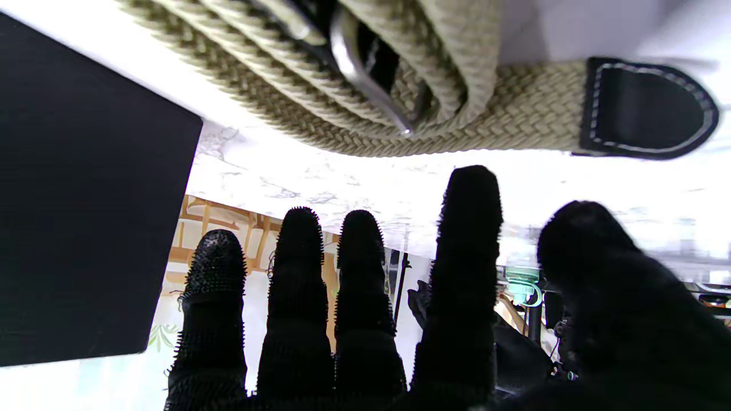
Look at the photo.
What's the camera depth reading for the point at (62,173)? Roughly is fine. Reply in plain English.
14 centimetres from the camera.
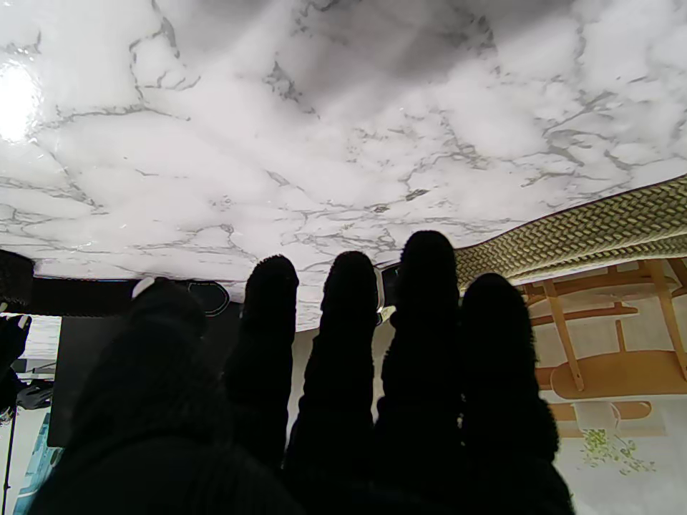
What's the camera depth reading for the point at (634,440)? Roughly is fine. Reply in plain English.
50 centimetres from the camera.
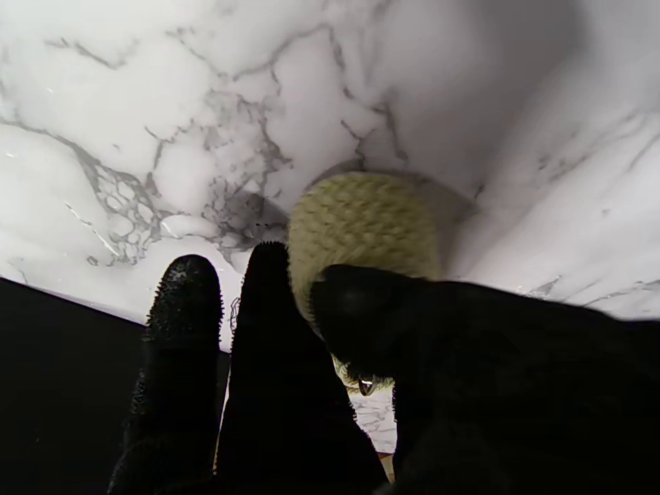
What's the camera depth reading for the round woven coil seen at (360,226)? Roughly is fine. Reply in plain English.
10 centimetres from the camera.
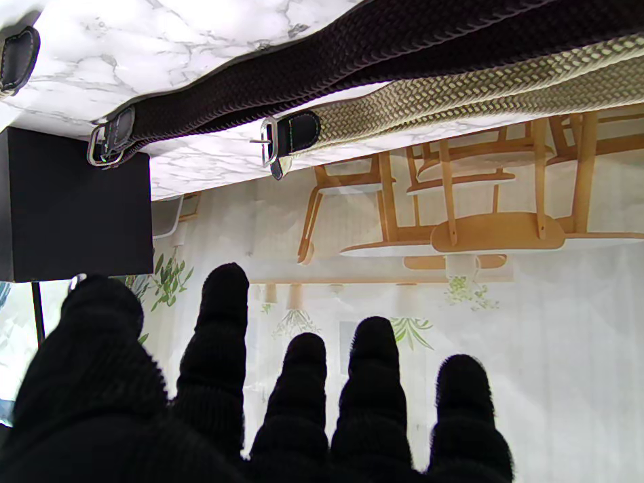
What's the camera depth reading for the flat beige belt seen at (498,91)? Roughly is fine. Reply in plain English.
25 centimetres from the camera.
